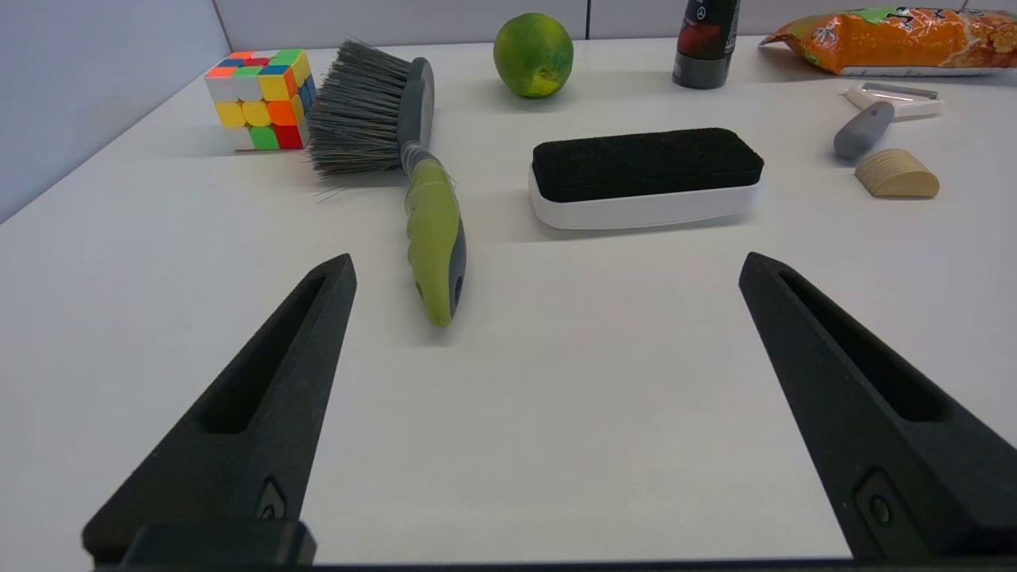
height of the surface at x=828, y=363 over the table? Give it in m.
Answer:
It's 0.102 metres up.
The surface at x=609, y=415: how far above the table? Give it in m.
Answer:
Its height is 0.000 metres.
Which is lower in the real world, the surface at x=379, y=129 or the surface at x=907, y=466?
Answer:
It's the surface at x=379, y=129.
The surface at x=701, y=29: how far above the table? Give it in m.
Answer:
It's 0.049 metres up.
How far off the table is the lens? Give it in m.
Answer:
It's 0.171 metres up.
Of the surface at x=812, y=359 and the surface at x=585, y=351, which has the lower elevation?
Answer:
It's the surface at x=585, y=351.
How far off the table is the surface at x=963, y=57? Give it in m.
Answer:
It's 0.020 metres up.
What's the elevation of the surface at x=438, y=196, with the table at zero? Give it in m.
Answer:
Its height is 0.032 metres.
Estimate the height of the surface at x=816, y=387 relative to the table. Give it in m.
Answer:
Its height is 0.096 metres.
